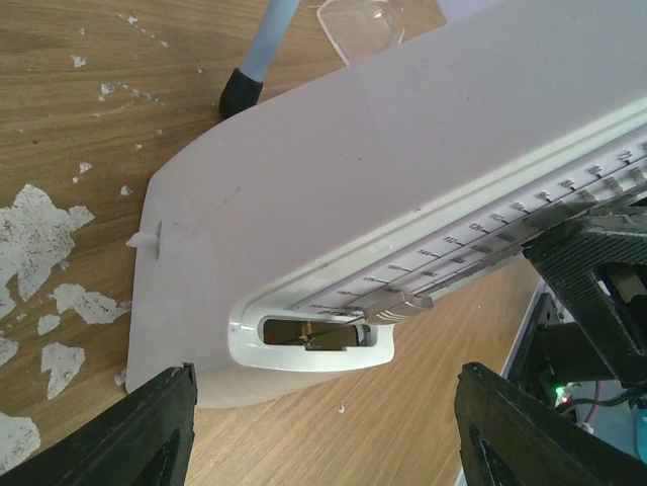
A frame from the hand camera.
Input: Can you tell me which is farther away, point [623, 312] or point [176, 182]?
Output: Point [176, 182]
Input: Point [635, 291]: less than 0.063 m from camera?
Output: Nope
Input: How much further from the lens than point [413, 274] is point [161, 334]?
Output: ~0.026 m
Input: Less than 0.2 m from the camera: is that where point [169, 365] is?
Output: Yep
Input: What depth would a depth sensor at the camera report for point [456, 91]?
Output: ~0.082 m
